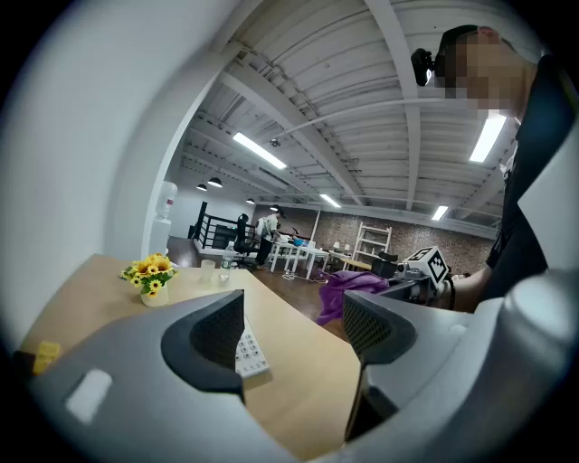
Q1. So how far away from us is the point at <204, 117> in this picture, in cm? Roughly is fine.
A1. ~215 centimeters

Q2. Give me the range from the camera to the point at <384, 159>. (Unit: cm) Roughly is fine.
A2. ~229 centimeters

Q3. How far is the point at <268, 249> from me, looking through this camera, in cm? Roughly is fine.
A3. ~332 centimeters

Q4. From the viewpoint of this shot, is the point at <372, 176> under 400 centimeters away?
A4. yes

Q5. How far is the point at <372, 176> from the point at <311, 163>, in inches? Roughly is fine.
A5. ~63 inches

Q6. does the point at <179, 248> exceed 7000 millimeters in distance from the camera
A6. no

